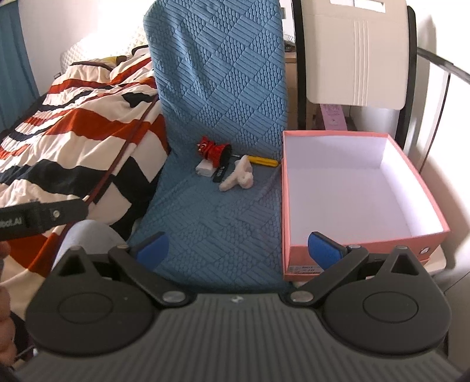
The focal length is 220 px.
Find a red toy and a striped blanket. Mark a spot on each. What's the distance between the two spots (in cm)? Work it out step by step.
Red toy: pixel (219, 154), depth ≈ 57.4 cm
Striped blanket: pixel (56, 157), depth ≈ 41.1 cm
Difference across the image ≈ 42.7 cm
Depth difference = 57.4 − 41.1 = 16.3 cm
Distance = √(difference across the image² + depth difference²) = √(42.7² + 16.3²) = 45.7 cm
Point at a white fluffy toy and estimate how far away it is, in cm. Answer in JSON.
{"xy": [242, 175], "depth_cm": 53.4}
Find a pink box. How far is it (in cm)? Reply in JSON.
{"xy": [353, 187], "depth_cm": 49.8}
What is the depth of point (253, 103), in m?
0.525
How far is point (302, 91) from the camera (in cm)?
48.1
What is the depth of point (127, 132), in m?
0.512
